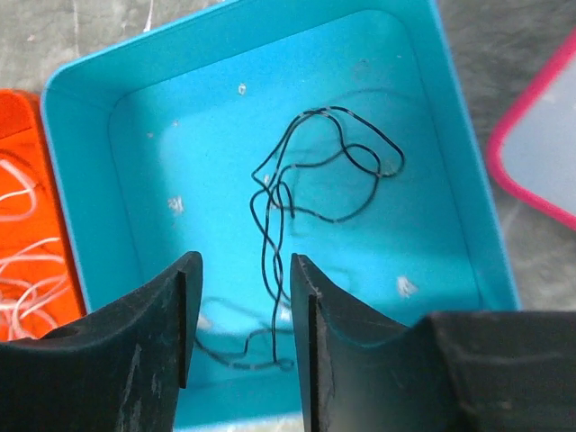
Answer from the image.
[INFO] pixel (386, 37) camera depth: 21 centimetres.
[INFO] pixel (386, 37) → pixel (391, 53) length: 1 centimetre.
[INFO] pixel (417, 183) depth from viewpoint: 21 centimetres.
